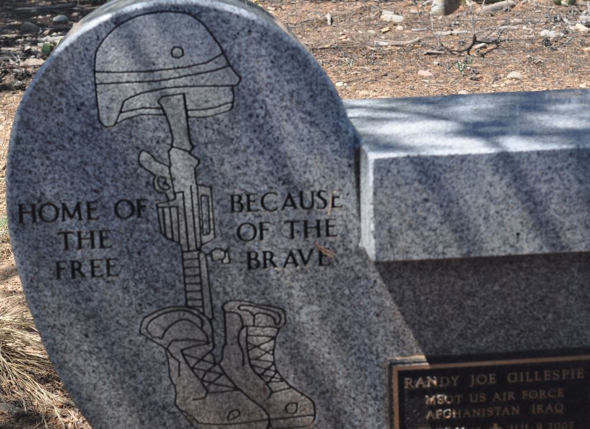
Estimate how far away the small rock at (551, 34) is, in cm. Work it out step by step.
Edge pixels: (539, 32), (562, 35)
Real span ≈ 23.3 cm
Span in pixels = sqrt((562 - 539)^2 + (35 - 32)^2) = 23 px
Focal length ≈ 720 px
Depth = focal length * real span / span in pixels = 720 * 23.3 / 23 = 729.4 cm
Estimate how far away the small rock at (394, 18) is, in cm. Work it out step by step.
Edge pixels: (381, 14), (404, 20)
Real span ≈ 26.3 cm
Span in pixels = sqrt((404 - 381)^2 + (20 - 14)^2) = 24 px
Depth = focal length * real span / span in pixels = 720 * 26.3 / 24 = 789.0 cm
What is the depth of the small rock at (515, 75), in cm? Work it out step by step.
Edge pixels: (506, 76), (523, 76)
Real span ≈ 14.8 cm
Span in pixels = 523 - 506 = 17 px
Depth = focal length * real span / span in pixels = 720 * 14.8 / 17 = 626.8 cm
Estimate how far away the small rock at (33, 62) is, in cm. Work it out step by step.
Edge pixels: (20, 62), (43, 62)
Real span ≈ 23.5 cm
Span in pixels = 43 - 20 = 23 px
Depth = focal length * real span / span in pixels = 720 * 23.5 / 23 = 735.7 cm
